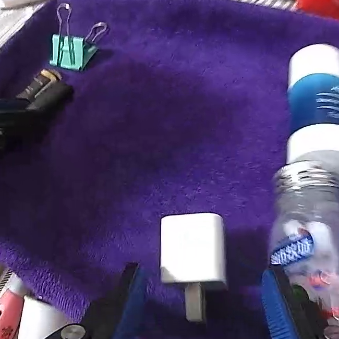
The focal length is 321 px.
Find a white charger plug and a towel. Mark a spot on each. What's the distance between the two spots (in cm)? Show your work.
White charger plug: at (191, 249), depth: about 12.6 cm
Towel: at (178, 127), depth: about 18.8 cm
Offset in the image plane: about 6.2 cm
Depth offset = 18.8 - 12.6 = 6.2 cm
Distance = sqrt(offset in the image plane^2 + depth offset^2) = sqrt(6.2^2 + 6.2^2) = 8.8 cm
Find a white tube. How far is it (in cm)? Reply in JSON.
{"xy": [40, 319], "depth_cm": 12.3}
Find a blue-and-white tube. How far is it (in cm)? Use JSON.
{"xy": [322, 112], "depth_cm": 13.8}
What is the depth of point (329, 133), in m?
0.13
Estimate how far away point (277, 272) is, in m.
0.10
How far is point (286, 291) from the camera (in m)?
0.09
